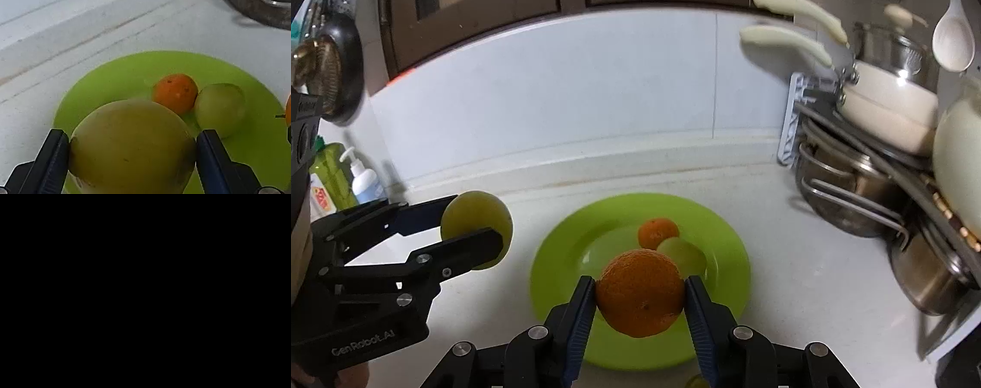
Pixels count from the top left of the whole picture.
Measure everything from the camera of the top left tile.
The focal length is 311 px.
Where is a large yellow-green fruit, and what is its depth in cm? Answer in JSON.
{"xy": [131, 158], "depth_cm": 9.7}
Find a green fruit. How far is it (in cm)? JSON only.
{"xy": [220, 108], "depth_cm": 25.3}
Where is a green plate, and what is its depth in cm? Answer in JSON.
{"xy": [116, 73], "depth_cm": 32.9}
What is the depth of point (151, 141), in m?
0.100
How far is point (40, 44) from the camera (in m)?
0.358
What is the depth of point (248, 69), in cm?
36.2
